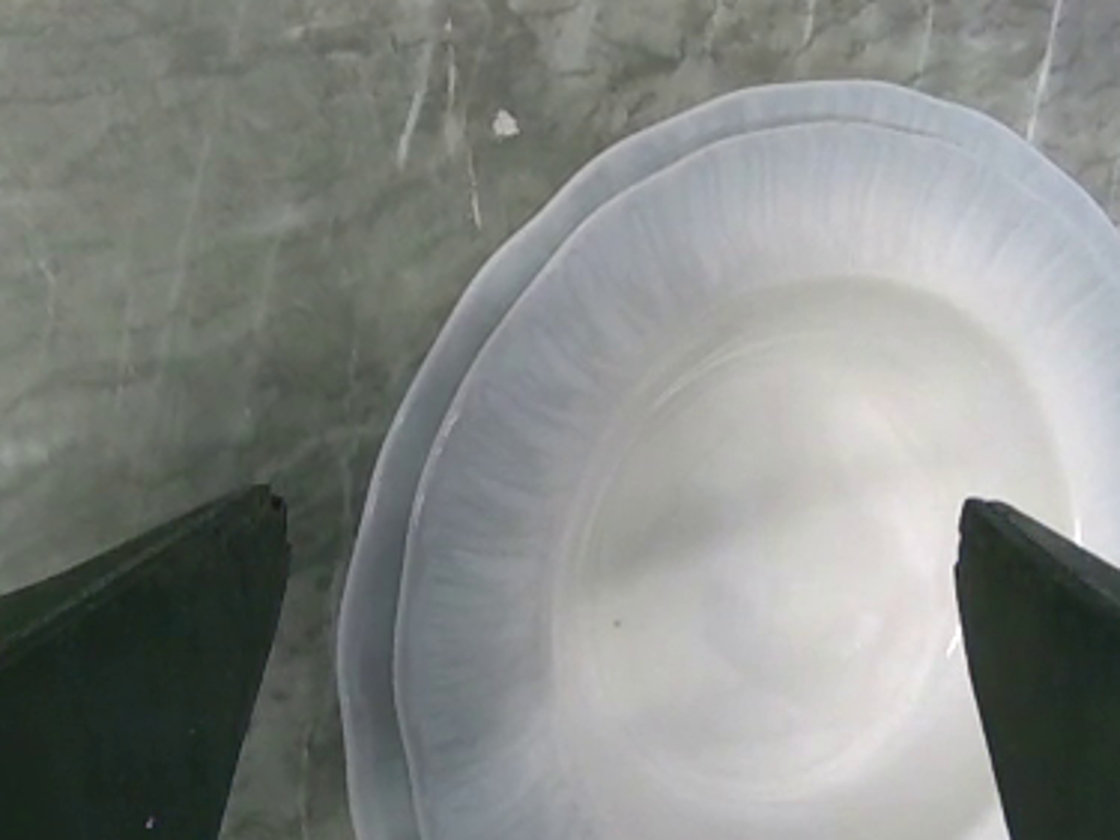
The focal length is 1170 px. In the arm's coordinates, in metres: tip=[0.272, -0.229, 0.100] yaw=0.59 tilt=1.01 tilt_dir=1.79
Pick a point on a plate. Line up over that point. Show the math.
Plate: pixel (646, 778)
Where the gripper would land: (496, 498)
Gap right in the picture ≈ 0.043 m
Gap up in the picture ≈ -0.058 m
Picture right, in the arm's axes = (cos(yaw), sin(yaw)) = (cos(0.59), sin(0.59)) = (0.831, 0.556)
Picture up, in the arm's axes = (-sin(yaw), cos(yaw)) = (-0.556, 0.831)
Move = gap right × picture right + gap up × picture up = 0.043 × (0.831, 0.556) + (-0.058) × (-0.556, 0.831) = (0.068, -0.024) m
Goal = tip + move = (0.272, -0.229) + (0.068, -0.024) = (0.340, -0.253) m
Length of the move = √(0.068² + (-0.024)²) = 0.072 m
Lined up before the move (within 0.02 m)? 0.072 ≥ 0.02, so no
